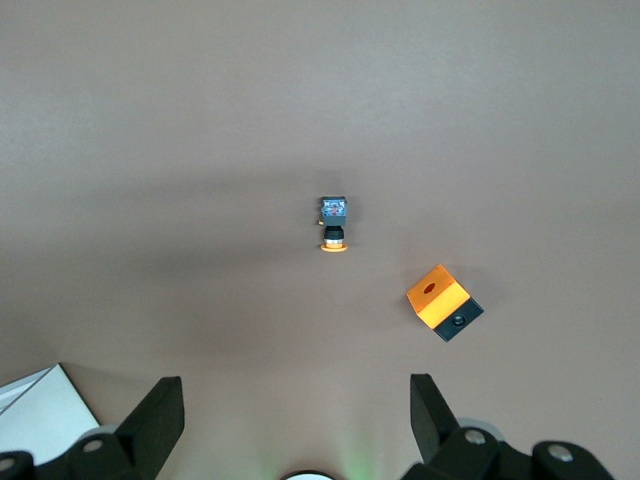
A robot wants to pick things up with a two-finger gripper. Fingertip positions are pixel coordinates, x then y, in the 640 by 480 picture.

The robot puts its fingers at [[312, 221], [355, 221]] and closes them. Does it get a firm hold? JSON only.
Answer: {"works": true}

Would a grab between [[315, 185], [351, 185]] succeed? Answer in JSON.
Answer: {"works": false, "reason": "misses"}

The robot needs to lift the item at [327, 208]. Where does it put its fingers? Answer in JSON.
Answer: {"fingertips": [[316, 222], [351, 221]]}

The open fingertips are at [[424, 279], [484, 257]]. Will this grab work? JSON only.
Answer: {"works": false, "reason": "slips"}

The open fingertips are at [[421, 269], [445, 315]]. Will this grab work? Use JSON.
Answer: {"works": false, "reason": "finger_hits_object"}

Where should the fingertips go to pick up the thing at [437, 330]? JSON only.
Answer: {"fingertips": [[412, 313], [469, 287]]}

